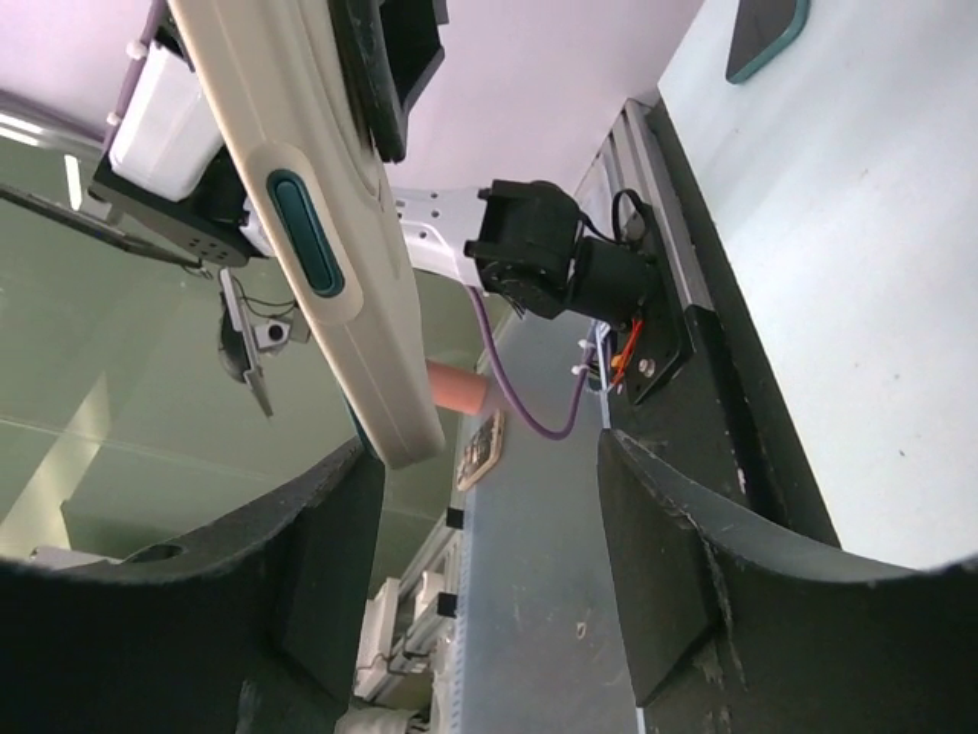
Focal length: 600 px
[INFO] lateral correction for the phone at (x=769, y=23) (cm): 20.0 right
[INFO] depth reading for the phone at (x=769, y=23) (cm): 42.8
